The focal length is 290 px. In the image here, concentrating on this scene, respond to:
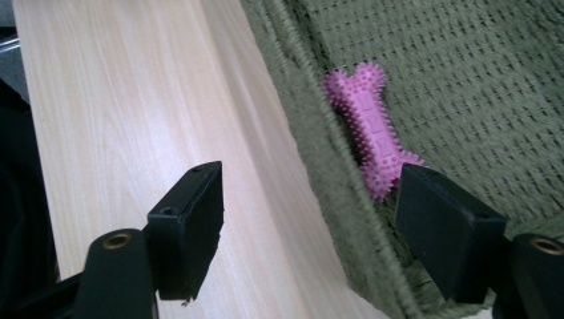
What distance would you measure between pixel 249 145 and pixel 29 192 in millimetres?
271

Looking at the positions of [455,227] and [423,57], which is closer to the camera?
[455,227]

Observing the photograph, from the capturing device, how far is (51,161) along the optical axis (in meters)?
0.274

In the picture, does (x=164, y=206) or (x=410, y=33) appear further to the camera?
(x=410, y=33)

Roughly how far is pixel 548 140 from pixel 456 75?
9.5 cm

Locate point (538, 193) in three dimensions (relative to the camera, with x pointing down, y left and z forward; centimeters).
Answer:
(2.9, -21.5, 24.1)

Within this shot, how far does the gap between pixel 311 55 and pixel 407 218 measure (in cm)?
23.0

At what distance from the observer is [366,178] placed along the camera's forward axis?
0.227 meters

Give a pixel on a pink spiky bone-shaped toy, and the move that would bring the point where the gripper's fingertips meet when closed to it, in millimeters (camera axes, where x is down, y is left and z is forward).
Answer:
(371,130), offset (-29, -63, 119)

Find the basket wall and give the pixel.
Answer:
(319, 160)

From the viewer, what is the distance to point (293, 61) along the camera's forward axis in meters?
0.174

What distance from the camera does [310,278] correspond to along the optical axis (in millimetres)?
236

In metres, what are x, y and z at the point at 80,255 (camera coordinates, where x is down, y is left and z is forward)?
(0.084, 0.174, 0.249)

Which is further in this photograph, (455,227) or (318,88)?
(318,88)

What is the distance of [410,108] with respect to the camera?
0.267m

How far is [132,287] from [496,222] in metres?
0.077

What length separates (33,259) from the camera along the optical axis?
0.309 m

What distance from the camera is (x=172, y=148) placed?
272mm

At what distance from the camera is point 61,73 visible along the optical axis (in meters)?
0.300
